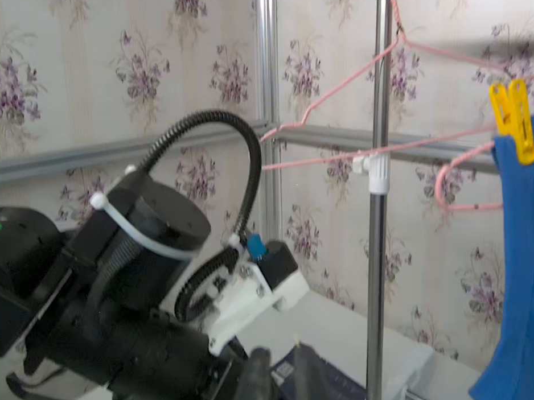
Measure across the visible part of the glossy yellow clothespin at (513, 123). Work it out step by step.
Real size ≈ 5.3 cm
Edge pixels: (506, 86), (522, 164)
Size in the image = sqrt((522 - 506)^2 + (164 - 86)^2) = 80 px
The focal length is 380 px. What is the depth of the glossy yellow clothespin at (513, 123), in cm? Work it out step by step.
Distance from the camera = focal length * real size / size in the image = 380 * 5.3 / 80 = 25.2 cm
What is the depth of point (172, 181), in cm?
83.6
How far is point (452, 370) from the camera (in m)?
0.701
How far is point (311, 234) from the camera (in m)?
0.974
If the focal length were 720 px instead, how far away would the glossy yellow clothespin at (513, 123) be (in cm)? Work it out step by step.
Distance from the camera = focal length * real size / size in the image = 720 * 5.3 / 80 = 47.7 cm
